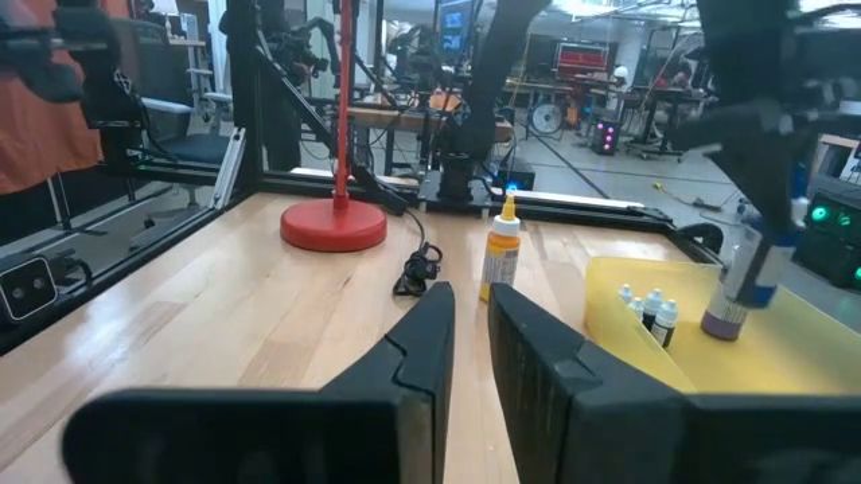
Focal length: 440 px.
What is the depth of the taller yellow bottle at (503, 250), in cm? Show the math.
True size: about 3.4 cm
Edge pixels: (485, 248), (519, 252)
Size in pixels = sqrt((519 - 485)^2 + (252 - 248)^2) = 34 px
Distance = focal length * true size / size in pixels = 440 * 3.4 / 34 = 44.0 cm
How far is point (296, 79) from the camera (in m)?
0.760
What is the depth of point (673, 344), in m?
0.434
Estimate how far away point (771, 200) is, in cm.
35.7
